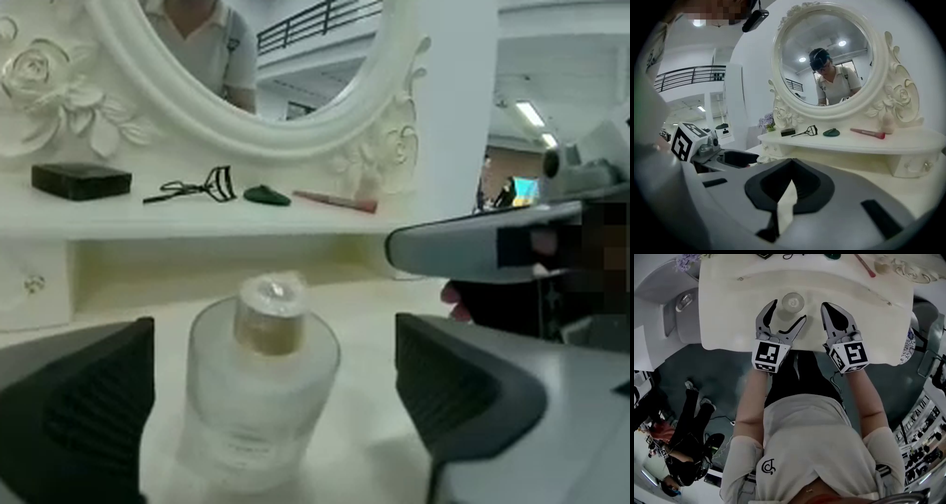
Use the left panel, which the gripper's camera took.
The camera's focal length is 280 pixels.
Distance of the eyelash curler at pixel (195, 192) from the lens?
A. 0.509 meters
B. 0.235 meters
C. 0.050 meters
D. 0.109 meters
B. 0.235 meters
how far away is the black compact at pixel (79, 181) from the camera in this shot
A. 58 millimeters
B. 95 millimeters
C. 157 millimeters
C. 157 millimeters
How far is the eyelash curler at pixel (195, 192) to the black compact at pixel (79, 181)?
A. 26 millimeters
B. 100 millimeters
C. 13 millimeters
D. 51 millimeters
B. 100 millimeters
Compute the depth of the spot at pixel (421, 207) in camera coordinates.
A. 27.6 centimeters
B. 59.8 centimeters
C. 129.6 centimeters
B. 59.8 centimeters
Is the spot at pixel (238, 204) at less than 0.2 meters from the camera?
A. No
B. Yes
A. No
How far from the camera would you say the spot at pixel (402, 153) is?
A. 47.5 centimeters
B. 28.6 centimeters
A. 47.5 centimeters
